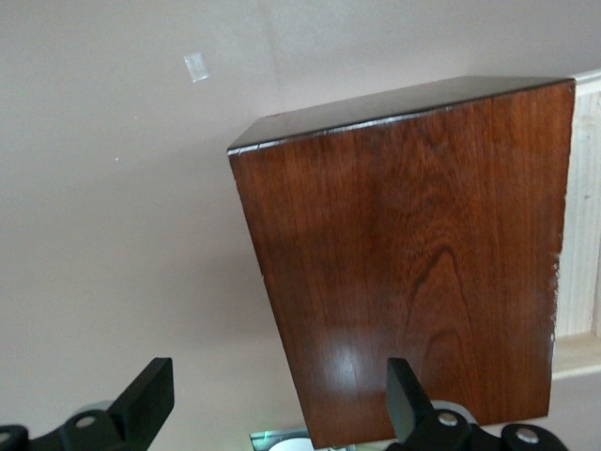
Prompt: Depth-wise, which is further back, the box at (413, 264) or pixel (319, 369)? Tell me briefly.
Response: Of the box at (413, 264) and pixel (319, 369), the one farther from the camera is pixel (319, 369).

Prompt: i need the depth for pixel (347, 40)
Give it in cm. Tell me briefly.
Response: Looking through the camera, pixel (347, 40) is about 42.8 cm away.

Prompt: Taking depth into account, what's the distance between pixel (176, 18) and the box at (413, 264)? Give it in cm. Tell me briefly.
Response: The box at (413, 264) lies at a distance from pixel (176, 18) of about 38.2 cm.

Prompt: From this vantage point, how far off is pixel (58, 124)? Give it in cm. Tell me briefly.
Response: Measured from the camera, pixel (58, 124) is 46.6 cm away.

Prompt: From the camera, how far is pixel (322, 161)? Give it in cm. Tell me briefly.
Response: Pixel (322, 161) lies at roughly 27.6 cm from the camera.

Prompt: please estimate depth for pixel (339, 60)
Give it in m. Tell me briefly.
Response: From where the picture was taken, pixel (339, 60) is about 0.436 m away.

